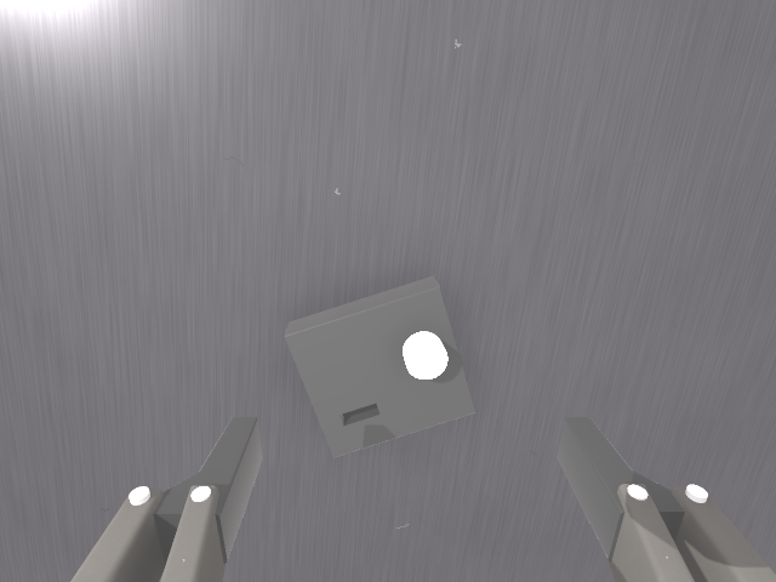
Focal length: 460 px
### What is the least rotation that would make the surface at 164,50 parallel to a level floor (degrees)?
0°

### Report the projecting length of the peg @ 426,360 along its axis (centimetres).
1.0 cm

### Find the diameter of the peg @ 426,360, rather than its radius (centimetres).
1.8 cm

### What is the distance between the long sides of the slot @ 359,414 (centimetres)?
0.6 cm

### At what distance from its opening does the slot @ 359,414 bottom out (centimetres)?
0.8 cm

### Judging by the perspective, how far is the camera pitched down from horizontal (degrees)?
73°

